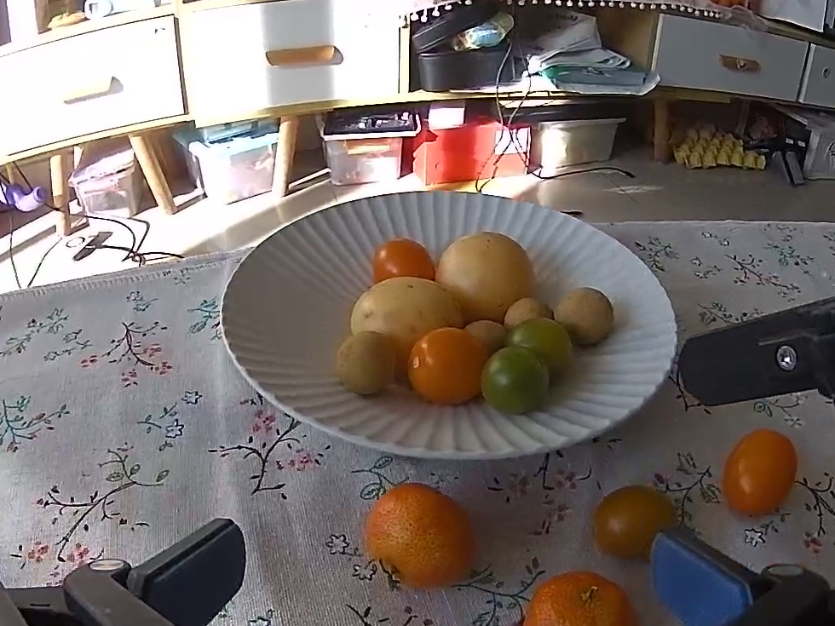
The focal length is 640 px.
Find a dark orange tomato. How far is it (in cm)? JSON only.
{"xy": [631, 522], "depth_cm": 21.9}
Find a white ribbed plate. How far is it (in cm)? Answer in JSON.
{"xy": [297, 278], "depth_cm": 31.3}
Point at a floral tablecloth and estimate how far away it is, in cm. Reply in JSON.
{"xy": [68, 447], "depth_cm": 25.0}
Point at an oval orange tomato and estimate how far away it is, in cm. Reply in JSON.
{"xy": [758, 469], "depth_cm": 22.9}
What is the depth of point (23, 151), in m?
0.896
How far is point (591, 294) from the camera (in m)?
0.283
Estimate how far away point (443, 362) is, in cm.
25.4
